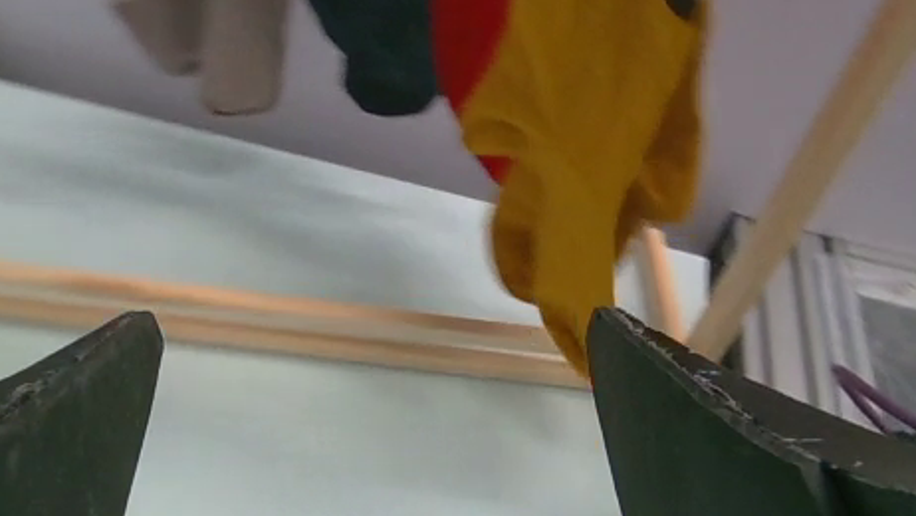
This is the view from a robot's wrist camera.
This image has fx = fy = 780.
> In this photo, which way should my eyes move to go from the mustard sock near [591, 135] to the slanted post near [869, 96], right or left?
right
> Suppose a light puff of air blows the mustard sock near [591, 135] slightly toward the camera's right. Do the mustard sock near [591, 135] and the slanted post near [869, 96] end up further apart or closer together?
closer together
